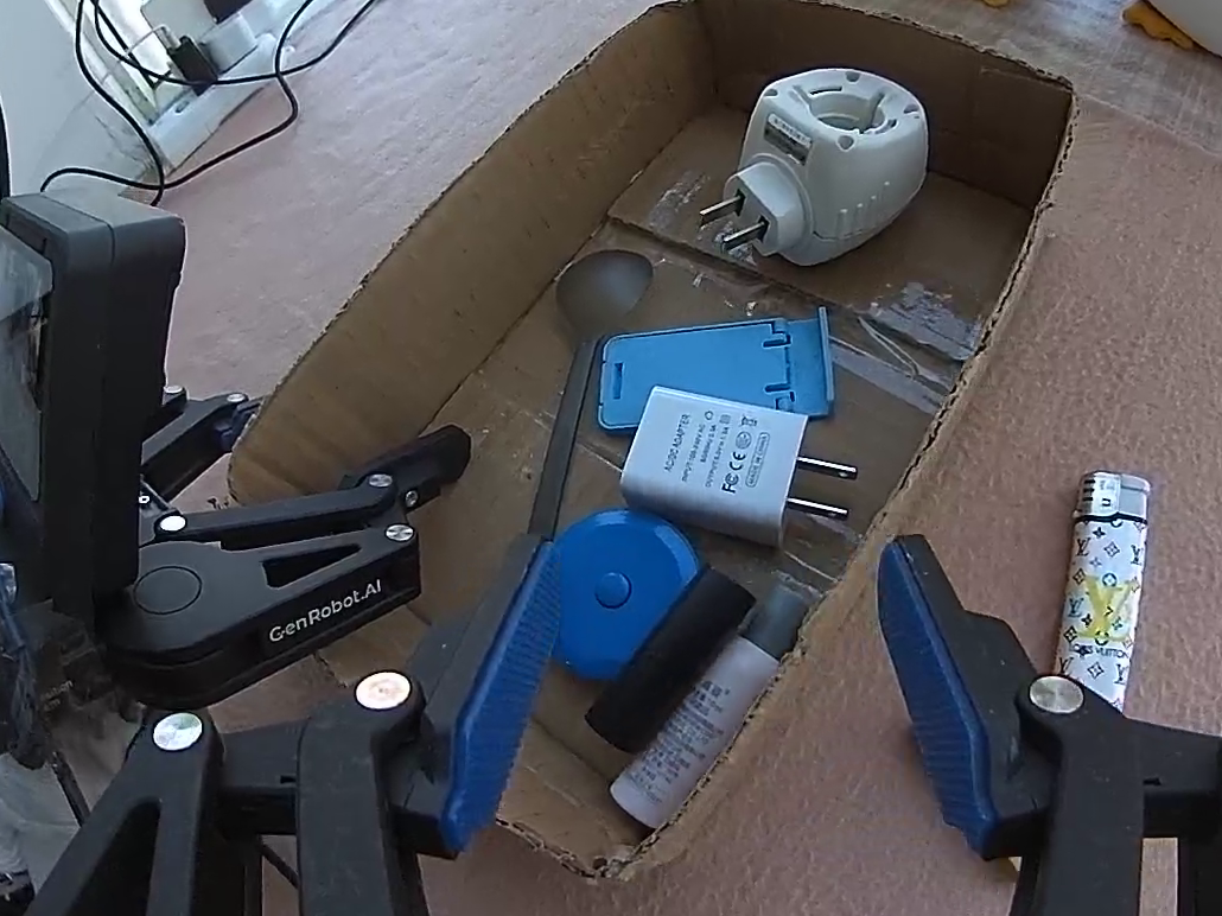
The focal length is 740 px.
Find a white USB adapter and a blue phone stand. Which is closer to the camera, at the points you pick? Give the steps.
White USB adapter: at (715, 463), depth ~ 19.9 cm
Blue phone stand: at (715, 369), depth ~ 23.9 cm
Compare the depths: 19.9 < 23.9
Closer to the camera: white USB adapter
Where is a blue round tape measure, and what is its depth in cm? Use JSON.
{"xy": [618, 593], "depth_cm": 19.2}
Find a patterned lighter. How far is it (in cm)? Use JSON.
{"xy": [1102, 593], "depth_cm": 17.8}
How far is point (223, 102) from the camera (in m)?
0.425
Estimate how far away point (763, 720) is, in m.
0.130
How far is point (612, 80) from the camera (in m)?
0.267
